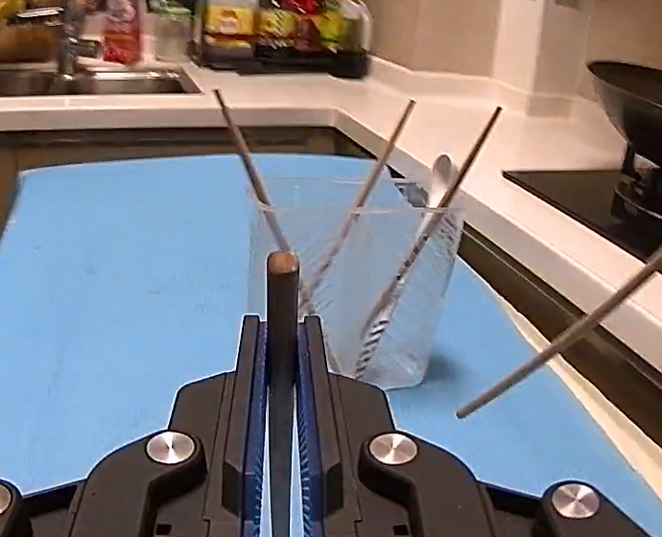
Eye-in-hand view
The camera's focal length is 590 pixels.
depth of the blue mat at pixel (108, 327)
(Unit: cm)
Around 47 centimeters

